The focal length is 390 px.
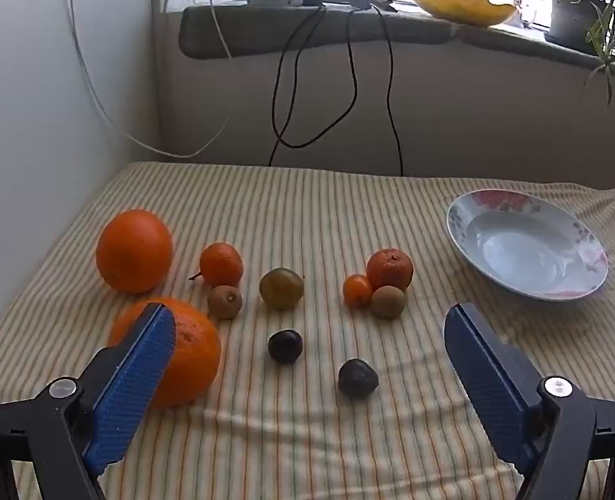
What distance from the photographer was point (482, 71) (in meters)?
0.534

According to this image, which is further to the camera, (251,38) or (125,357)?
(251,38)

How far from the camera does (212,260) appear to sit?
1.007 ft

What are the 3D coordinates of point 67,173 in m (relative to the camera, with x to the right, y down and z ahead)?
(-0.264, -0.076, 0.364)

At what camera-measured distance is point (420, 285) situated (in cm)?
33.6

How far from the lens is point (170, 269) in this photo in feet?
1.103

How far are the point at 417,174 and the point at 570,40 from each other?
410 millimetres

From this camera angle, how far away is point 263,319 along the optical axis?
298mm

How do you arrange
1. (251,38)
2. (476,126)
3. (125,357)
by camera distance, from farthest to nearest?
(476,126) → (251,38) → (125,357)

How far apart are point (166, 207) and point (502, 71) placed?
0.546 meters

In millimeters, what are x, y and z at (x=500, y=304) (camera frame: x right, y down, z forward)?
(168, 52, 313)

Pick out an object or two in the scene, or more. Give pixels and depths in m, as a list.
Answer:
- empty floral plate [528,242]: 0.374 m
- greenish plum [281,287]: 0.300 m
- small kumquat [357,289]: 0.305 m
- striped tablecloth [291,446]: 0.212 m

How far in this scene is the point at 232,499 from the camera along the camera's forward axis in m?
0.183

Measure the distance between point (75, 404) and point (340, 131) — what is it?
585mm

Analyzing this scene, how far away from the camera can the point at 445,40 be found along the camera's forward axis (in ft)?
1.662

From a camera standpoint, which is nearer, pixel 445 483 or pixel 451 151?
pixel 445 483

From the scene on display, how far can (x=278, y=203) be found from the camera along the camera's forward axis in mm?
427

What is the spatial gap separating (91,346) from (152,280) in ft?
0.243
